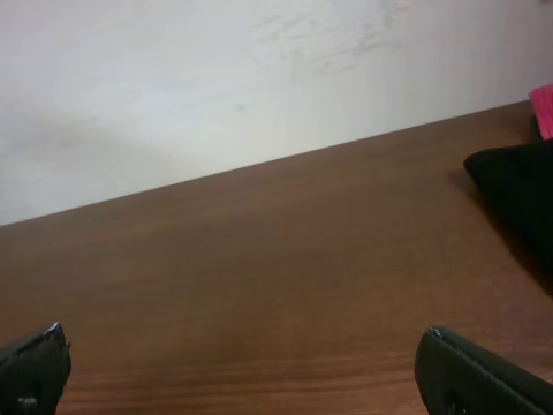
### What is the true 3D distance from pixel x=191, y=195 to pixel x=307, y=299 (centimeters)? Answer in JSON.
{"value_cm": 31.5}

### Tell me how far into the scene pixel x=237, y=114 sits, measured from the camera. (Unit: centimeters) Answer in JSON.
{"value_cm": 59.2}

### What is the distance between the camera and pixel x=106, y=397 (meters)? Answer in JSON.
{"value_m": 0.300}

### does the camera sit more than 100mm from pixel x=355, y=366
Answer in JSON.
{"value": true}

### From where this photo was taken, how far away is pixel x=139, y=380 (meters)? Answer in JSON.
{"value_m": 0.306}

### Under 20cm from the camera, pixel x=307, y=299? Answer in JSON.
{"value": false}

